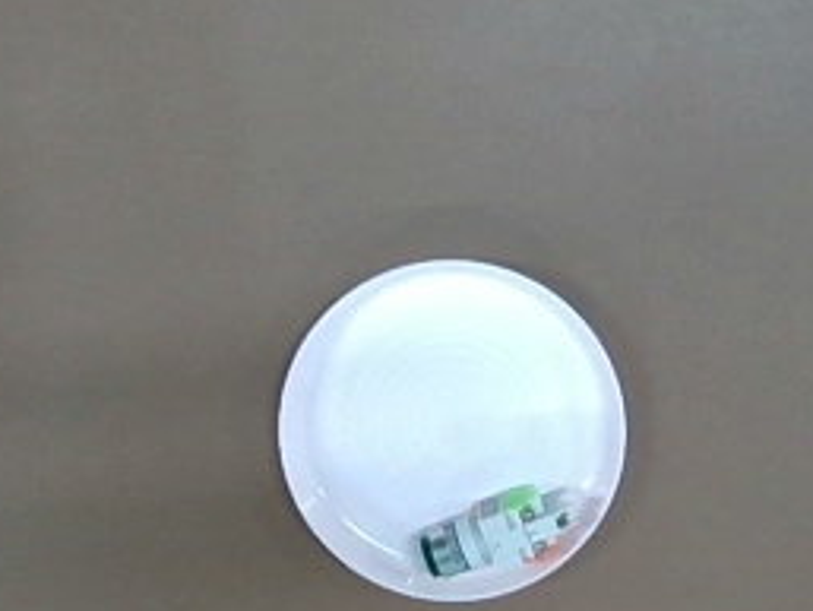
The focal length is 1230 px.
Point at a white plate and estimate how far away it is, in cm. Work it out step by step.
Pixel: (453, 384)
Edge pixels: (279, 430), (624, 430)
Apparent size = 624 − 279 = 345 px
Real size ≈ 18.4 cm
Distance from the camera = focal length × real size / apparent size = 1230 × 18.4 / 345 = 65.6 cm
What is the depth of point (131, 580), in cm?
68.5
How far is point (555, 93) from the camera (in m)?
0.648
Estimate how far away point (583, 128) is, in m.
0.649
